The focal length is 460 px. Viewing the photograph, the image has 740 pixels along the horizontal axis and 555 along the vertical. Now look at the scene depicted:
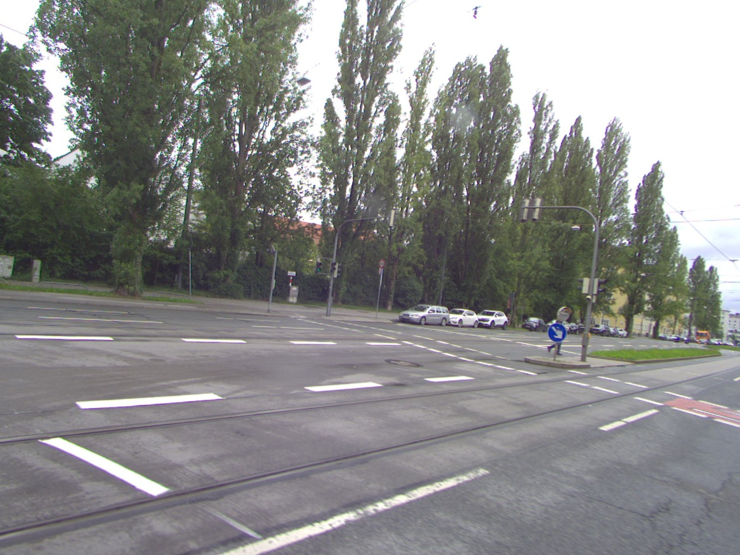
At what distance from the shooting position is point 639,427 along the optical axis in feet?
23.3

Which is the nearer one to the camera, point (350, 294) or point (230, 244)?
point (230, 244)

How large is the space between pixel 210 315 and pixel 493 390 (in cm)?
1312

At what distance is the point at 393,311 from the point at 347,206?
36.5ft

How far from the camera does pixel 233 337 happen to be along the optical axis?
1126cm

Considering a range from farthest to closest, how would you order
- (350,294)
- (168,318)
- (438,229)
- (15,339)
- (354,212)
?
(438,229)
(350,294)
(354,212)
(168,318)
(15,339)

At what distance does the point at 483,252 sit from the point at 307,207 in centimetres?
2414

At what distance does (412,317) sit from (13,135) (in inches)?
1241

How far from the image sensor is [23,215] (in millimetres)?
22047

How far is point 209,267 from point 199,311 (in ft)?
38.0

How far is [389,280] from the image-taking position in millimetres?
43375

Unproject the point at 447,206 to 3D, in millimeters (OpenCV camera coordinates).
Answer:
(7391, -6544, 44677)

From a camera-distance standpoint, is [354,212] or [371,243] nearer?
[354,212]

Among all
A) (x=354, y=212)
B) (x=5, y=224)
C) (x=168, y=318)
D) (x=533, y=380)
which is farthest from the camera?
(x=354, y=212)

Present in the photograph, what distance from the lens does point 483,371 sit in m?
11.1

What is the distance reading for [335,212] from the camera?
36173 mm

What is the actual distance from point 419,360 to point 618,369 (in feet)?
26.6

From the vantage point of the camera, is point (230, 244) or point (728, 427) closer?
point (728, 427)

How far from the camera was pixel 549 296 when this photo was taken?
6790 centimetres

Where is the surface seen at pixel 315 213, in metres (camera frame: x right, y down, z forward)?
(-4.58, -5.11, 37.72)

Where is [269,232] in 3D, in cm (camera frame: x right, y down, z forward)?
(-739, -316, 3331)

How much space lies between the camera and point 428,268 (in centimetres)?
4858

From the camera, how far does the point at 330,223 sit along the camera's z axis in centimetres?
3948
